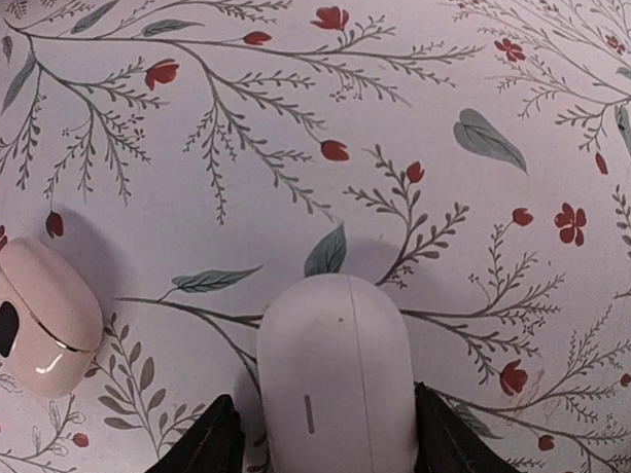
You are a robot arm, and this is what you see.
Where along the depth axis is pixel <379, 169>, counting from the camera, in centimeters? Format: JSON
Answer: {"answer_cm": 11.2}
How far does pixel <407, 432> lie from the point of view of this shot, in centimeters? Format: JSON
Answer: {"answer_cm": 8.1}
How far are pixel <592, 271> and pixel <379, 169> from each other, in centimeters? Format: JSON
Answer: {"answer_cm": 9.0}
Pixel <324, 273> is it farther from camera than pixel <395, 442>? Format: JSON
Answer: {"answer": true}
